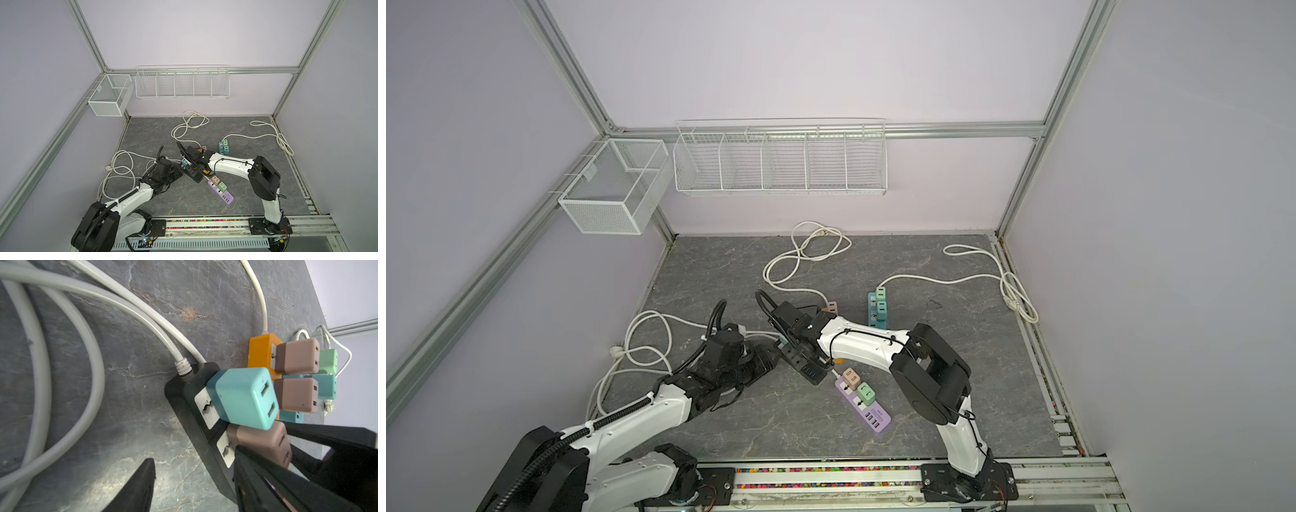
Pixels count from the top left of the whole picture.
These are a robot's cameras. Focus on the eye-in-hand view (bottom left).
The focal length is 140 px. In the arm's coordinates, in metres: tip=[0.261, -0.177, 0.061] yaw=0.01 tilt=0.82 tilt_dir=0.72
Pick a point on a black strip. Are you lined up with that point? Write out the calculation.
Black strip: pixel (184, 404)
Spot straight below the gripper: (156, 445)
Error right in the image ≈ 0.011 m
Error up in the image ≈ 0.035 m
Image right, in the arm's axes = (cos(yaw), sin(yaw)) = (cos(0.01), sin(0.01)) = (1.000, 0.010)
Image up, in the arm's axes = (-sin(yaw), cos(yaw)) = (-0.010, 1.000)
Move = error right · image right + error up · image up = 0.011 · (1.000, 0.010) + 0.035 · (-0.010, 1.000) = (0.011, 0.035) m
Goal = tip + move = (0.261, -0.177) + (0.011, 0.035) = (0.272, -0.142) m
Distance to move = √(0.011² + 0.035²) = 0.037 m
Lined up (within 0.02 m)? 0.037 ≥ 0.02, so no
